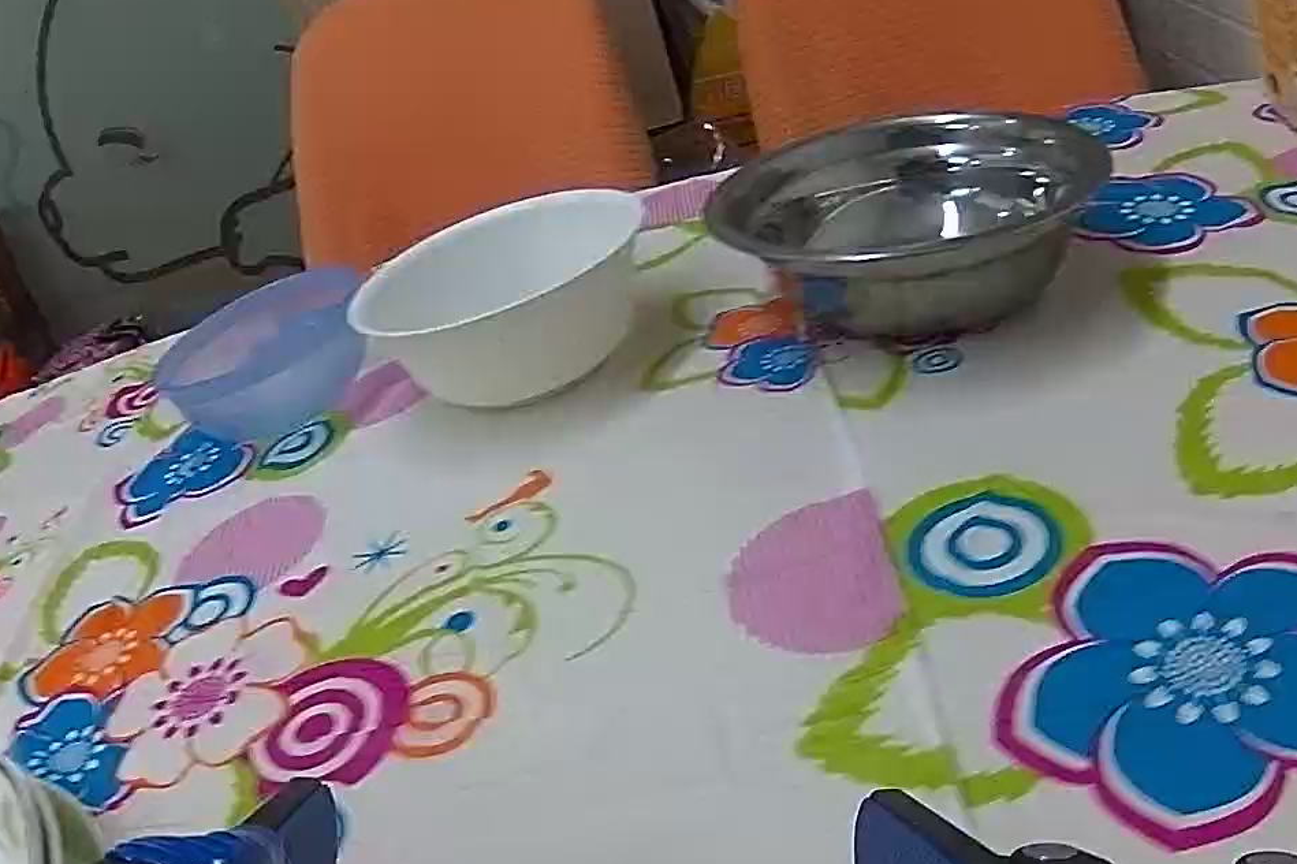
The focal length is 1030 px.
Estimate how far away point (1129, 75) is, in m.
0.774
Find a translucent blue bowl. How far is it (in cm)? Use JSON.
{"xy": [283, 373], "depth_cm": 37.7}
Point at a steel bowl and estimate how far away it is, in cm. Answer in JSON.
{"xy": [945, 250], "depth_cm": 27.4}
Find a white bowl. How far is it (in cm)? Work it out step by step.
Pixel: (556, 312)
Edge pixels: (392, 352), (632, 258)
Span in the image = √((632 − 392)² + (352 − 258)²) = 258 px
Real span ≈ 8.7 cm
Depth = focal length × real span ÷ span in the image = 1030 × 8.7 ÷ 258 = 34.7 cm
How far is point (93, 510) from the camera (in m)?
0.420
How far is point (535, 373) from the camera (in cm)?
34.5
